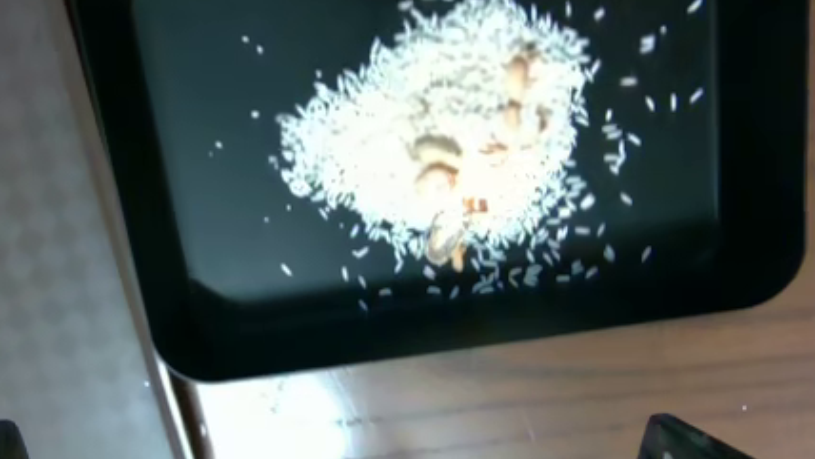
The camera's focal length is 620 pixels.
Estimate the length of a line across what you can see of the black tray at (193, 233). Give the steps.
Physical size ≈ 28.5 cm
Edges: (105, 144), (806, 144)
Apparent size = 806 − 105 = 701 px
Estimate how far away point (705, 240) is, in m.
0.29
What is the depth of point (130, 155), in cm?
26.9
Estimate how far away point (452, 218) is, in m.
0.28
